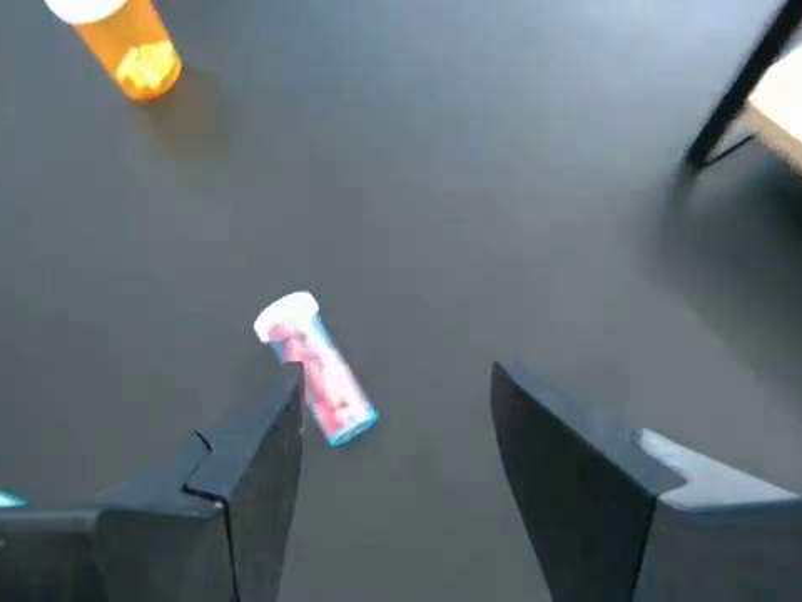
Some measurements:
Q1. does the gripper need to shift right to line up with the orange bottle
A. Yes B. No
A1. B

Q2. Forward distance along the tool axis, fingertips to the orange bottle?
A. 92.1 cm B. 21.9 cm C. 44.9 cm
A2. B

